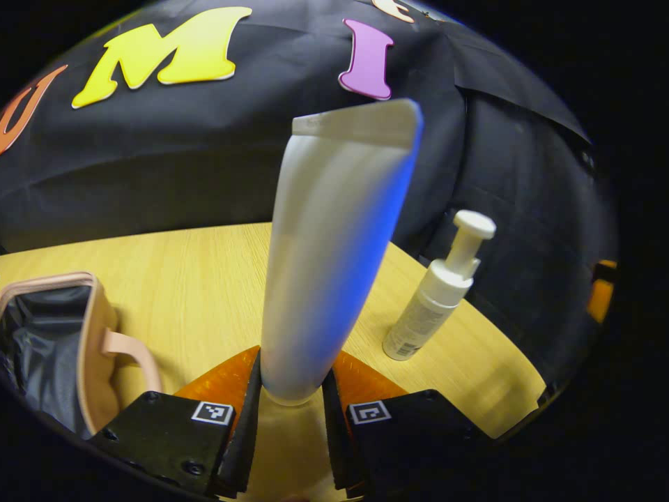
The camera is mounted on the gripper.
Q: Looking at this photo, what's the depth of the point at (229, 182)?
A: around 34.8 cm
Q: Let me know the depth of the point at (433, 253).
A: around 67.2 cm
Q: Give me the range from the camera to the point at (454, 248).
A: around 15.8 cm
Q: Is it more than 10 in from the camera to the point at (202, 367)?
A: nope
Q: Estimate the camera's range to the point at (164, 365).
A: around 13.8 cm
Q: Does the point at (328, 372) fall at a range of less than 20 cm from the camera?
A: yep
